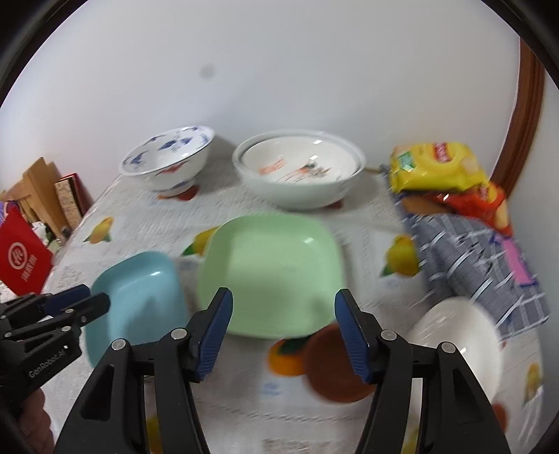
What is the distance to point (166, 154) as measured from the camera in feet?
1.24

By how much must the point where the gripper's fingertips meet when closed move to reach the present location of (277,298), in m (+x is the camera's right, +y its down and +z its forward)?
(-0.008, 0.028, 0.093)

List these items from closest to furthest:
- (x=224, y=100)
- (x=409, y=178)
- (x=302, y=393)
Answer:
1. (x=302, y=393)
2. (x=409, y=178)
3. (x=224, y=100)

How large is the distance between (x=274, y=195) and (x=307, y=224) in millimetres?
55

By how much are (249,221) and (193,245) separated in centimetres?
8.0

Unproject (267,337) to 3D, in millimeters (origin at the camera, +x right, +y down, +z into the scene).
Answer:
(-16, 97, 193)

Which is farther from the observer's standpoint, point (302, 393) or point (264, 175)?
point (264, 175)

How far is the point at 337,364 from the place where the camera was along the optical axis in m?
0.16

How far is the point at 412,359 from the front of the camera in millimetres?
57

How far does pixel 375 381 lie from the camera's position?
0.199ft

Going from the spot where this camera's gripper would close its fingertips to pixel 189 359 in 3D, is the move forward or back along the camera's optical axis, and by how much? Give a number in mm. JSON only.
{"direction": "back", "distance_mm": 66}

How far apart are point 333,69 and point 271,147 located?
190mm

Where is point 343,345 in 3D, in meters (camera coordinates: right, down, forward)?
(0.053, 0.096, 0.170)

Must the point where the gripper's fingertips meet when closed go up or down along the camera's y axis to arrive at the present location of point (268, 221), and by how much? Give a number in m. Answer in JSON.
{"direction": "up", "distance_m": 0.057}

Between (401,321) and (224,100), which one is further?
(224,100)

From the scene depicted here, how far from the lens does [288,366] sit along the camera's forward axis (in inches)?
6.86

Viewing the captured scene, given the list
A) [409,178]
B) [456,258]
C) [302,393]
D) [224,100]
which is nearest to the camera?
[302,393]

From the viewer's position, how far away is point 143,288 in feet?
0.68

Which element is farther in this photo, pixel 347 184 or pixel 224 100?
pixel 224 100

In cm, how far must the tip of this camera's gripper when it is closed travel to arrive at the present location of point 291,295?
9.8

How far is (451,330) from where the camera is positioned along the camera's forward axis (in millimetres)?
149

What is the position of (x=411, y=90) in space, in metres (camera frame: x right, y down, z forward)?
(0.244, -0.282, 0.284)

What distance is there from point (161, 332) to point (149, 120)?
0.44 metres

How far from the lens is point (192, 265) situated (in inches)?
9.67

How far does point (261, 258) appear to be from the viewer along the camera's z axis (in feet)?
0.84

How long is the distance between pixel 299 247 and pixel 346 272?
0.213 feet

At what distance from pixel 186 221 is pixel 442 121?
1.733ft
